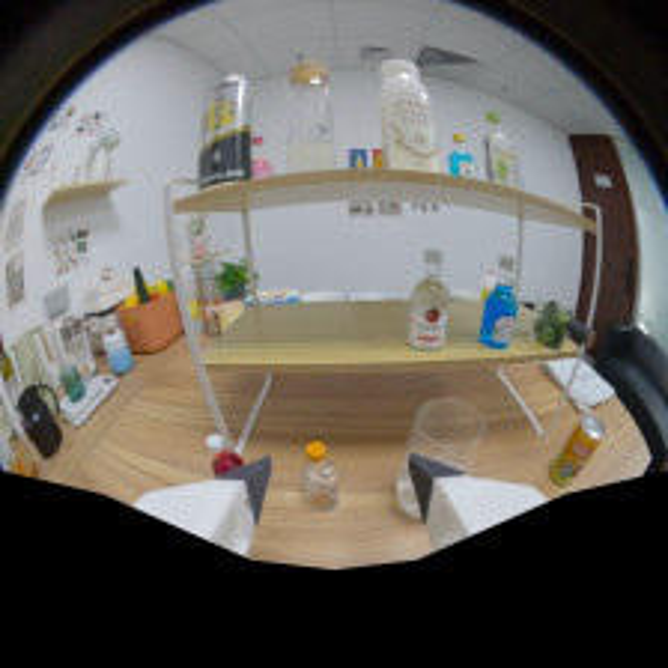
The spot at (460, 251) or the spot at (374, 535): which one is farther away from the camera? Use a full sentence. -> Of the spot at (460, 251) and the spot at (374, 535), the more remote from the camera is the spot at (460, 251).
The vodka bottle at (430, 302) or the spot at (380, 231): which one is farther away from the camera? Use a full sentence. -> Of the vodka bottle at (430, 302) and the spot at (380, 231), the more remote from the camera is the spot at (380, 231).
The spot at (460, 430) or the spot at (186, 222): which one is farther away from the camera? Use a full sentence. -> Of the spot at (460, 430) and the spot at (186, 222), the more remote from the camera is the spot at (186, 222).
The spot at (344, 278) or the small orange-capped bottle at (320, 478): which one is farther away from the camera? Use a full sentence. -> Of the spot at (344, 278) and the small orange-capped bottle at (320, 478), the more remote from the camera is the spot at (344, 278).
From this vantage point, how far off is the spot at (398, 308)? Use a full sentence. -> The distance from the camera to the spot at (398, 308) is 14.8 in.
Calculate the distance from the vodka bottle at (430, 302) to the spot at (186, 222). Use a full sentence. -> The real-world distance between the vodka bottle at (430, 302) and the spot at (186, 222) is approximately 56.2 in.
